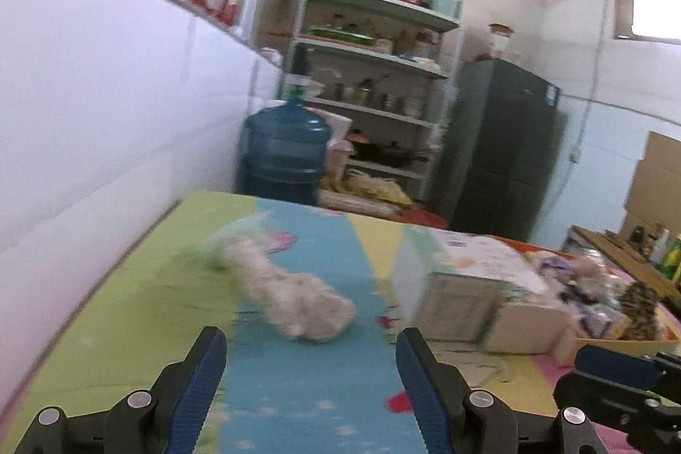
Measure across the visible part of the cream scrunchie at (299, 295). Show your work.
True span ≈ 10.4 cm
Edges: (224, 245), (339, 335)
Span in pixels = √((339 - 224)² + (335 - 245)²) = 146 px
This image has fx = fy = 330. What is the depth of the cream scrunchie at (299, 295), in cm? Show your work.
Depth = focal length · true span / span in pixels = 330 · 10.4 / 146 = 23.5 cm
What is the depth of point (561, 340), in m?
0.238
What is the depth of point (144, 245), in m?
0.314
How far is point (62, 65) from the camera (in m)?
0.152
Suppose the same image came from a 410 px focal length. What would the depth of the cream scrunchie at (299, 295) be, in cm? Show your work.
Depth = focal length · true span / span in pixels = 410 · 10.4 / 146 = 29.2 cm
